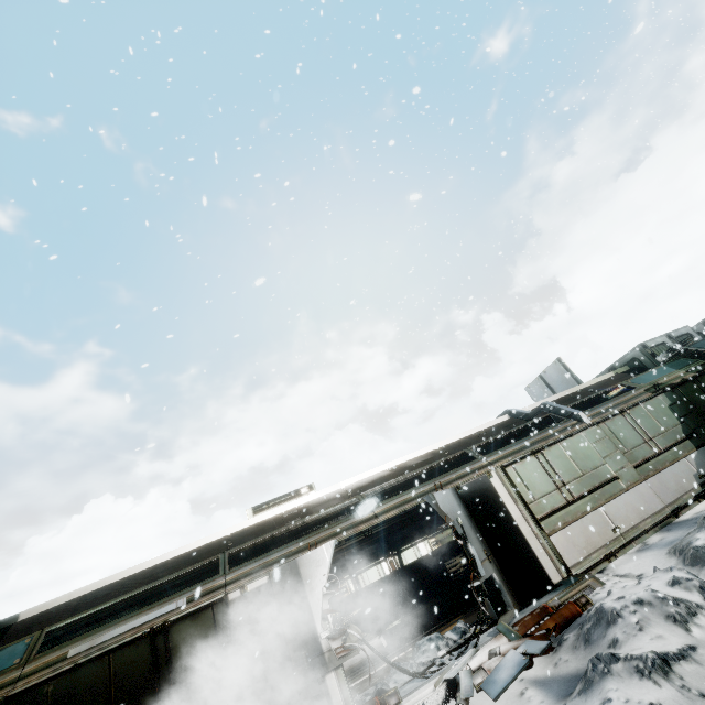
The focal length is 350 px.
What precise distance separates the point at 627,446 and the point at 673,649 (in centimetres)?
723

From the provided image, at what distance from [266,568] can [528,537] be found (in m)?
6.21

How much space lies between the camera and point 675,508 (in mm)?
9305

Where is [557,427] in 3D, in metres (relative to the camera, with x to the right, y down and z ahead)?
(6.37, 2.34, 10.93)

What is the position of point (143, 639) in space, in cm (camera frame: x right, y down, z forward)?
(-384, 528, 648)

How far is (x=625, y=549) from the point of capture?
336 inches

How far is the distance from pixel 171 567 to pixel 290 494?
5.08 m

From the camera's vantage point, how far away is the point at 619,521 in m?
8.91

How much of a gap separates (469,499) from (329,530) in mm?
3569

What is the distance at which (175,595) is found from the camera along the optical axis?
744 cm

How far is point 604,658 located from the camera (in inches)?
171

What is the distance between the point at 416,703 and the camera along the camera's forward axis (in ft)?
19.5

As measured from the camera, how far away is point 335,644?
6.66m

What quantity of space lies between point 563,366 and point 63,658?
21.9 metres

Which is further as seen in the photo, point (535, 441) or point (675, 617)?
point (535, 441)

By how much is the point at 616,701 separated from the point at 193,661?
6565mm

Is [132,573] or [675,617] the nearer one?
[675,617]

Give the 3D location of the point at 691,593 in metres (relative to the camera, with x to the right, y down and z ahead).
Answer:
(4.97, 3.53, 5.18)

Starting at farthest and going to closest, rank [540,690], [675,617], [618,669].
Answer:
[540,690], [675,617], [618,669]

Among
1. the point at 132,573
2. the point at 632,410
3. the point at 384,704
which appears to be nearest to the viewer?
the point at 384,704

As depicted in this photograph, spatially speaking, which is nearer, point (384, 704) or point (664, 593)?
point (664, 593)

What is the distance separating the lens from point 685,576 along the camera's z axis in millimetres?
5414

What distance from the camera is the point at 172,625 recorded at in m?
6.65
